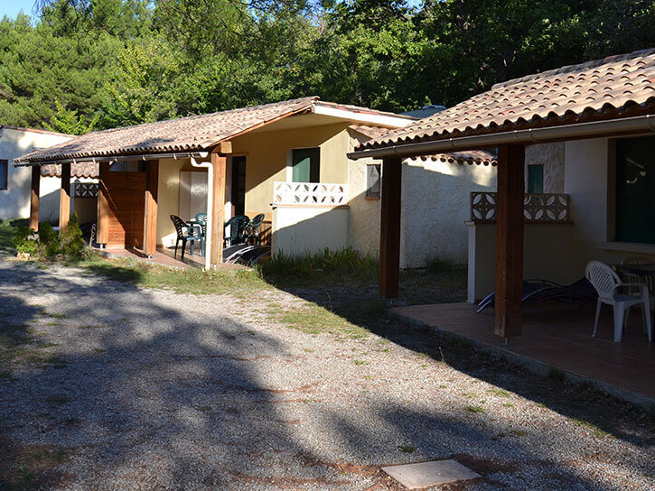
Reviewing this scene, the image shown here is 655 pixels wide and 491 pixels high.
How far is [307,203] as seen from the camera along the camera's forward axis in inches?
559

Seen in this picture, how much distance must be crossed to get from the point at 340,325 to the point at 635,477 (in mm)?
5063

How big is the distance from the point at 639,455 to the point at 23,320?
6.97 metres

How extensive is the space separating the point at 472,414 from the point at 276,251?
8895 millimetres

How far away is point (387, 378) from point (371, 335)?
6.37 feet

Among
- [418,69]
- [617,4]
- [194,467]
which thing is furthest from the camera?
[418,69]

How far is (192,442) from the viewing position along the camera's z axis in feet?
14.1

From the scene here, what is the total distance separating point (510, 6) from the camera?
20.5 meters

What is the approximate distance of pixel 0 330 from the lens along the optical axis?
7.60 metres

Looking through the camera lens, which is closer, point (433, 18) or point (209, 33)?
point (209, 33)

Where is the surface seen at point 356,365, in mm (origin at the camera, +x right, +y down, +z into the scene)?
(286, 1185, 6619)

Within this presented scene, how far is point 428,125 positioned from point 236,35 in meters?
4.02

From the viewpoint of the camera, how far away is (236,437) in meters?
4.45

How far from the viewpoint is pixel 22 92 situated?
36805 millimetres

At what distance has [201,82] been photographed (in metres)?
29.7

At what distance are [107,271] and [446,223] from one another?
7145mm

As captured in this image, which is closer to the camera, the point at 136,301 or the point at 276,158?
the point at 136,301

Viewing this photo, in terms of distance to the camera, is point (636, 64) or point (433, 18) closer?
point (636, 64)

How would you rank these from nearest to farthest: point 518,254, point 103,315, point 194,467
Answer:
point 194,467 → point 518,254 → point 103,315

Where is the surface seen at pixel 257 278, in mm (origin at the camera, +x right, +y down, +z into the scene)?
(-1323, 627, 12731)

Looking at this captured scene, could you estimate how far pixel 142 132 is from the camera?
1798cm

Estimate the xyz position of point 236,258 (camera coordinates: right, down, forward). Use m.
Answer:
(-1.97, 0.28, 14.46)

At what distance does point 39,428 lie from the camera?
450 cm
